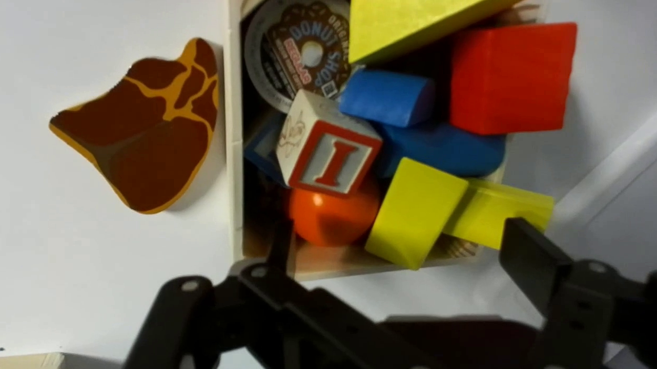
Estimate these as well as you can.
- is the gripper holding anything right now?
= No, the gripper's fingers look open with nothing held between them.
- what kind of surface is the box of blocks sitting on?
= It's sitting on a plain white surface.
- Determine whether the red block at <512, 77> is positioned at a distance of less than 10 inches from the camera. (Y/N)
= Y.
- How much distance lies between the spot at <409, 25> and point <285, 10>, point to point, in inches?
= 1.8
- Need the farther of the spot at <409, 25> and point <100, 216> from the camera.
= point <100, 216>
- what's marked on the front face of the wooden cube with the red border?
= It has a red letter I on it.
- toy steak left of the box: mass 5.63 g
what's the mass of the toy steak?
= 5.63 g
